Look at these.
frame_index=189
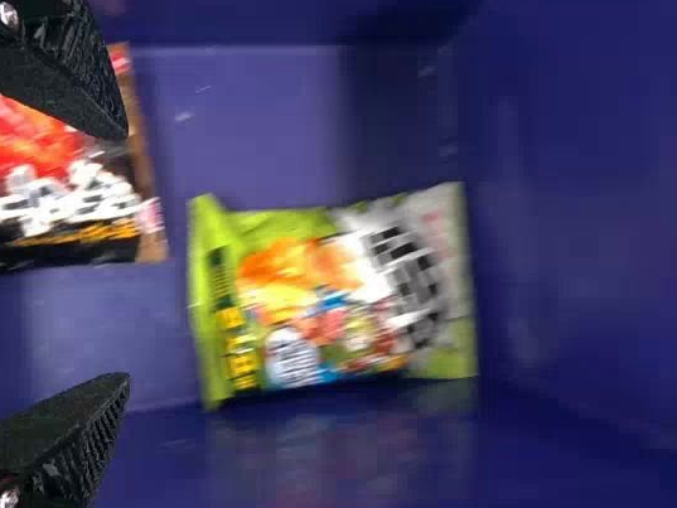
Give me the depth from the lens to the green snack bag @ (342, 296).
38.9 cm
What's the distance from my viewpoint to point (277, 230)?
39.2 cm
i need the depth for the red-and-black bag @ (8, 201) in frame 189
33.6 cm
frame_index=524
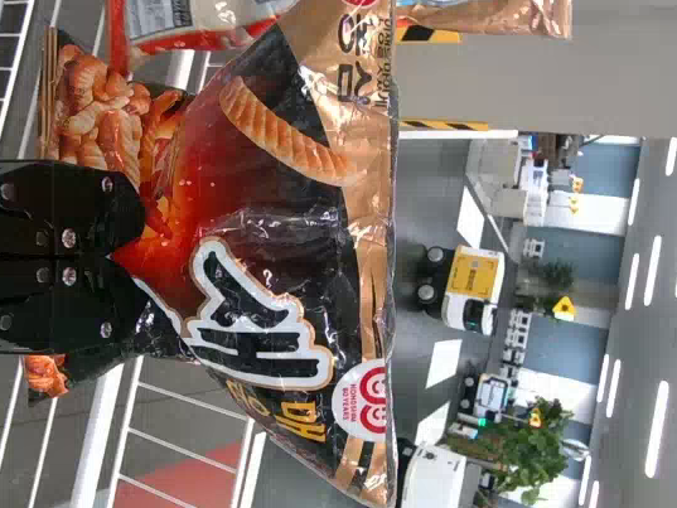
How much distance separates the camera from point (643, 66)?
132.0 cm
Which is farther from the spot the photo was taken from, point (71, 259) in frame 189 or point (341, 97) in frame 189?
point (341, 97) in frame 189
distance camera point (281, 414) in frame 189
37.3 cm
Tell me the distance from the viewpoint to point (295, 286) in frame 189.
37.9 cm
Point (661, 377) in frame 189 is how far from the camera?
27.9 cm
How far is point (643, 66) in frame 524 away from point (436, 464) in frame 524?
374.8 cm
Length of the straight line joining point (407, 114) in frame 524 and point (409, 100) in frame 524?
12.1 cm
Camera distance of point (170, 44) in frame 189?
40.4 cm
